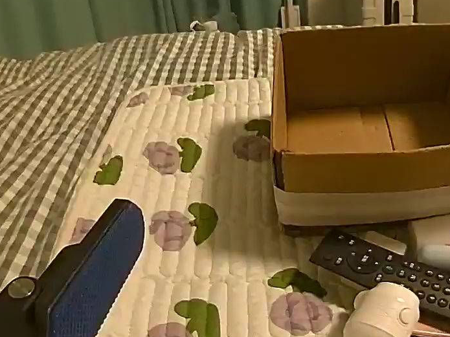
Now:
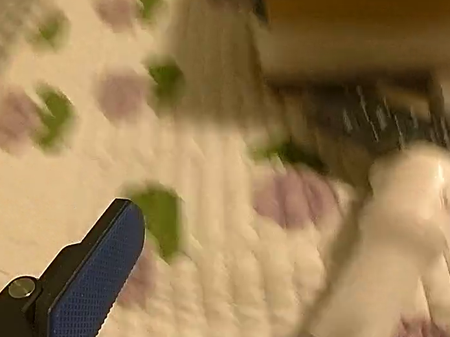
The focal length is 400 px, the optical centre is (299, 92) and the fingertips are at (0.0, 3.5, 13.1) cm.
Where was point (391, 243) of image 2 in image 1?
out of view
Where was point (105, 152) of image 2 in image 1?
[159, 273]
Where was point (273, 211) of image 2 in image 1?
[284, 322]
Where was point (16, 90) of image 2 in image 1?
[83, 215]
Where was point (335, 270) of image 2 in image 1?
out of view
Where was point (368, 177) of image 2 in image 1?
[354, 301]
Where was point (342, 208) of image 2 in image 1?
[334, 321]
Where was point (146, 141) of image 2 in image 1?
[191, 267]
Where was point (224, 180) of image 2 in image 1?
[248, 298]
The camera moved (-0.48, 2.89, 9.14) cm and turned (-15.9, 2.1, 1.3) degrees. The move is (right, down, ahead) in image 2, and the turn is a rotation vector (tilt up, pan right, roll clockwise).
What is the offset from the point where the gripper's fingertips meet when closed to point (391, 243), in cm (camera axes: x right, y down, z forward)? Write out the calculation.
In image 1: out of view, so can't triangulate
Depth by eye ~ 15.6 cm
Right of the camera ~ 3.9 cm
Down from the camera ~ 6.3 cm
From the fingertips = (right, down, depth) - fingertips = (3.9, 6.3, 15.6) - (0.0, 3.5, 13.1) = (3.9, 2.8, 2.5) cm
Would closing now pinch that exact spot? no
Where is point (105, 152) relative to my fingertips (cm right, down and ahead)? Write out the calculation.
In image 1: (159, 273)
Lens distortion: noticeable, but triangulation still works here
Corrected for the turn = (159, 273) rotated by (15.9, -2.1, -1.3) degrees = (157, 156)
Disparity in x = 157 - 105 = 52 px
Pixels from centre = 157 - 299 = -142 px
Depth = (focal length * move right - pixels from centre * move ahead) / disparity = (400 * (-0.48) - (-142) * 9.14) / 52 = (-192 - (-1297.88)) / 52 = 1105.88 / 52 = 21.3 cm
Right of the camera ~ -11.4 cm
Down from the camera ~ 3.5 cm
From the fingertips = (right, down, depth) - fingertips = (-11.4, 3.5, 21.3) - (0.0, 3.5, 13.1) = (-11.4, 0.0, 8.2) cm
Would closing now pinch that exact spot? no
